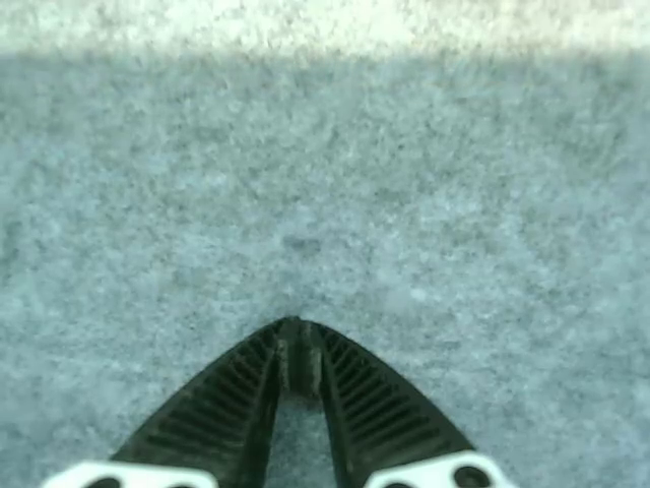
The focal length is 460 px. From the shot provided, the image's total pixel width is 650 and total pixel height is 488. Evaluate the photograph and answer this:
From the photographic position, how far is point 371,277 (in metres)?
0.12

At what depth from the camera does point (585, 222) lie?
0.11 meters

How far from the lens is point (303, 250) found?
0.12 meters

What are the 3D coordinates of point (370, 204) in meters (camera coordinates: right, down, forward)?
(0.009, -0.010, 0.115)

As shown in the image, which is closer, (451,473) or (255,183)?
(451,473)

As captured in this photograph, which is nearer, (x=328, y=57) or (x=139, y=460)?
(x=139, y=460)

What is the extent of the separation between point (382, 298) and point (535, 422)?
51mm

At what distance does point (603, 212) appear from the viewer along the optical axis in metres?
0.11

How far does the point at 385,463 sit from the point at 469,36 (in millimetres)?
97

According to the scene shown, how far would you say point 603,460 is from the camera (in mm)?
118

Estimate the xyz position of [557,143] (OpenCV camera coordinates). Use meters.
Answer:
(0.054, -0.025, 0.112)

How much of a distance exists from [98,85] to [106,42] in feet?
0.04

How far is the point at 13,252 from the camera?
0.12m

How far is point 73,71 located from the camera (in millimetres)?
115

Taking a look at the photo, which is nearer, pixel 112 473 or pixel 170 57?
pixel 112 473

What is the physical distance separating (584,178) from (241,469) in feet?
0.33

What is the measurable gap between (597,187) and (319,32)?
7.8cm

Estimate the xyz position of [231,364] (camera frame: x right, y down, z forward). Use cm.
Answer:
(-2.3, 2.6, 9.9)

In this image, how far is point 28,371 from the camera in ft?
0.40

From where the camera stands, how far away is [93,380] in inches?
4.75

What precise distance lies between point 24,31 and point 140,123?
3.8 centimetres
